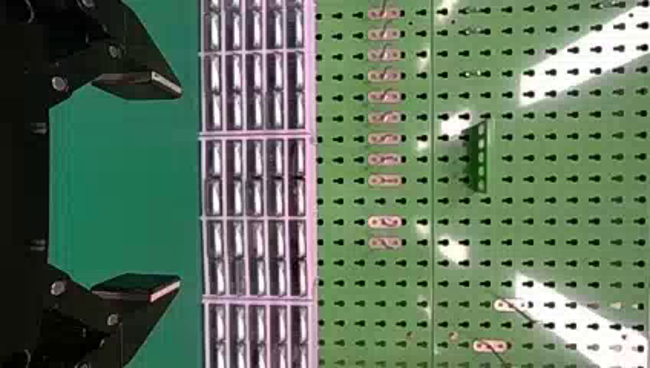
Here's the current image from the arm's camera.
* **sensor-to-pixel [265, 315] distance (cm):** 66.0
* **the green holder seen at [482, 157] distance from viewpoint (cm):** 74.0
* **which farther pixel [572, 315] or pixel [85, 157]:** pixel [572, 315]
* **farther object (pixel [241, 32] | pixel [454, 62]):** pixel [454, 62]
